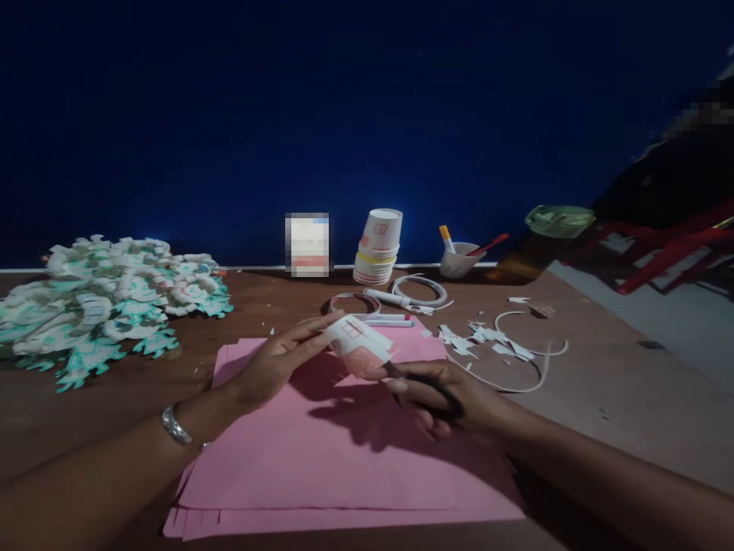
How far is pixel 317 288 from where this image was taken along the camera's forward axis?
0.456 metres

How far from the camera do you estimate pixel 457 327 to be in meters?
0.414

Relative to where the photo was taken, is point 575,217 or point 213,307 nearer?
point 213,307

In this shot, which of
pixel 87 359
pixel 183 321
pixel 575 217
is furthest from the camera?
pixel 575 217

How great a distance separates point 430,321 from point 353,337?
19.7 centimetres

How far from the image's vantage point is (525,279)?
1.793ft

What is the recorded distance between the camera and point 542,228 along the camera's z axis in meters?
0.450

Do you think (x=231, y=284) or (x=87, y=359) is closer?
(x=87, y=359)

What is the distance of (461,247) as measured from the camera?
0.545 metres

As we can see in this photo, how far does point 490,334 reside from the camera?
0.411 meters

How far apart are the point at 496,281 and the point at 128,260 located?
65.4 cm

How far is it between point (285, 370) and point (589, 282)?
83.63 inches

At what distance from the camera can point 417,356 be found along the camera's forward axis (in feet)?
1.154

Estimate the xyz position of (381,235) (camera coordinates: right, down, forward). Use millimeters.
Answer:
(20, -85, 398)

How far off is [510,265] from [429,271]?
147 mm

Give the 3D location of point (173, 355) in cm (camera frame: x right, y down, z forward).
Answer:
(-26.7, 14.9, 29.3)

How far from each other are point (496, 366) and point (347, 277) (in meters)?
0.293

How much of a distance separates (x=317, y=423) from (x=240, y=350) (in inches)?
6.04

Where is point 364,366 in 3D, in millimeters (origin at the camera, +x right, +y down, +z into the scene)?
(-4, 122, 250)

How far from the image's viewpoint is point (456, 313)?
17.45 inches

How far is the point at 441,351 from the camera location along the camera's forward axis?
1.206 feet

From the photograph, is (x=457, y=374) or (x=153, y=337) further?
(x=153, y=337)

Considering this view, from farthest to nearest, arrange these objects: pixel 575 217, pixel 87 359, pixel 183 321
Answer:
pixel 575 217
pixel 183 321
pixel 87 359
